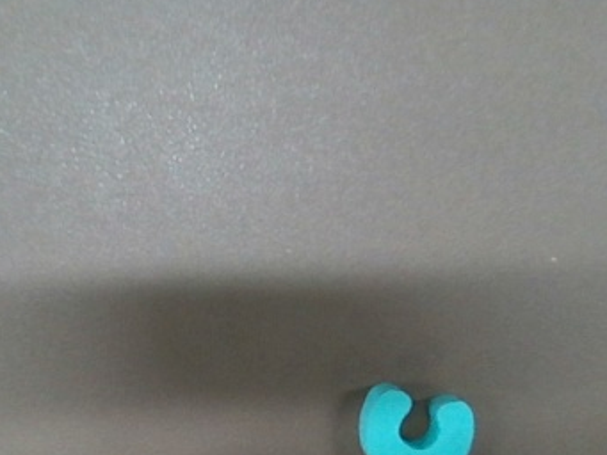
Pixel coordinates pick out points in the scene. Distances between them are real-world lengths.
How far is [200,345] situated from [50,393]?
3.7cm

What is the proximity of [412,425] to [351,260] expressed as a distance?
0.042 meters

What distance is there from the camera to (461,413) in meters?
0.156

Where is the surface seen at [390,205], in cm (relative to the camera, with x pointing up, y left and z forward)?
(0.5, -1.9, 16.1)

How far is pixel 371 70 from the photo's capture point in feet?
0.526

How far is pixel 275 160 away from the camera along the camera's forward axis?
6.22 inches

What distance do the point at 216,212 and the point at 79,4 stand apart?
2.13 inches

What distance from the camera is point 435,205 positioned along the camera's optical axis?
0.162 m

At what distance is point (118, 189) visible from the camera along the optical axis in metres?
0.154

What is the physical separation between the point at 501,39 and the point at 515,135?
21mm

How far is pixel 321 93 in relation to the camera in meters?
0.159

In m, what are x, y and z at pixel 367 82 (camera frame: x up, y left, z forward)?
(0.032, -0.014, 0.160)

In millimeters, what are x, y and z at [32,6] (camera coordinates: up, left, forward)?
(48, 59, 152)

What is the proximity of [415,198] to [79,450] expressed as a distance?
0.320 feet

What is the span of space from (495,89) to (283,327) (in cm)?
7.2

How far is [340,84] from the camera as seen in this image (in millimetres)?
160

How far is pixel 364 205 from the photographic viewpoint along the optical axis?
16.0cm

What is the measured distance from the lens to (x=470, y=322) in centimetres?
16.3
